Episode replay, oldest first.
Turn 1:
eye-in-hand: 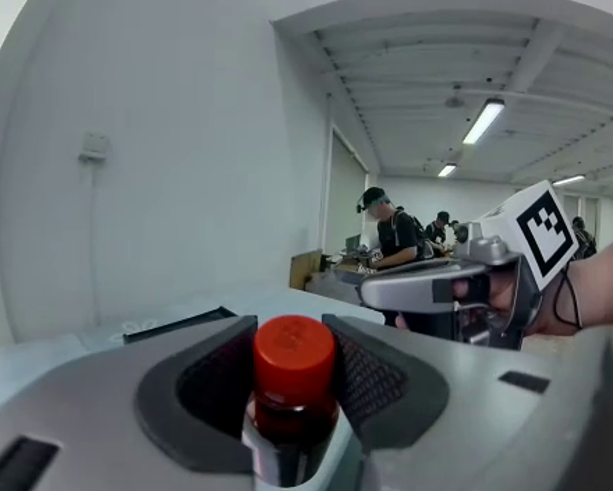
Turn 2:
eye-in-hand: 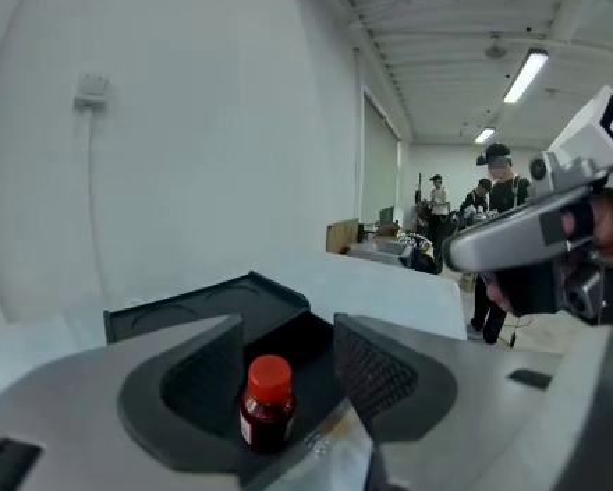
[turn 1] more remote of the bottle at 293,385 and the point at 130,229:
the point at 130,229
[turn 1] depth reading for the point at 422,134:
126.8 in
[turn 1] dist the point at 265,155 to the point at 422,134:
133.6 in
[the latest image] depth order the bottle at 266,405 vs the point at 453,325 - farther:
the point at 453,325
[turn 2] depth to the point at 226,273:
23.2 in
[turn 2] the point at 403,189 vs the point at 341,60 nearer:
the point at 341,60
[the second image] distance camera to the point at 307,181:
47.9 in
